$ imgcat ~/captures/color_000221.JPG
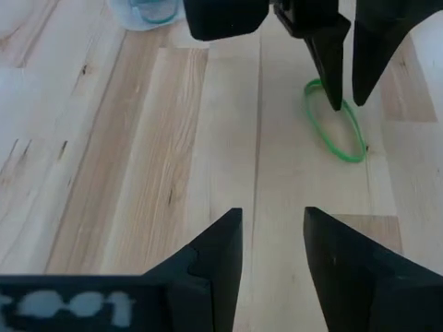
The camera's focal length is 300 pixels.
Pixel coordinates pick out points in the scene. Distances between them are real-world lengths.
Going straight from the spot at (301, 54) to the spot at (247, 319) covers 206 mm.
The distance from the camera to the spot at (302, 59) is 246 mm.
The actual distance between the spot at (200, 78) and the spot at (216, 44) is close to 41 mm.
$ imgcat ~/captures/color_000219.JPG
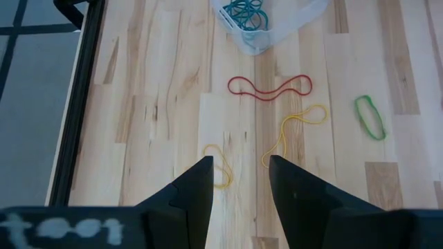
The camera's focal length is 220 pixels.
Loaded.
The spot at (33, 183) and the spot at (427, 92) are 1804 mm apart.
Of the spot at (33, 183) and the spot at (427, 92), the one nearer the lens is the spot at (427, 92).
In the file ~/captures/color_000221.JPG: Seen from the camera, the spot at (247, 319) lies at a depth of 158 mm.
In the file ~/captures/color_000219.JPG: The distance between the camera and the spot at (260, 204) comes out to 345 mm.
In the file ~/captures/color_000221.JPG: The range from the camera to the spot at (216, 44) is 262 mm.
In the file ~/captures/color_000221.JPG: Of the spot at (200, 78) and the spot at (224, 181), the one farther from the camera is the spot at (200, 78).
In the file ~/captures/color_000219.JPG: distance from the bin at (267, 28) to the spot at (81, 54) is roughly 367 mm
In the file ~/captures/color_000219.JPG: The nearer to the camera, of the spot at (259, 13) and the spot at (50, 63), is the spot at (259, 13).
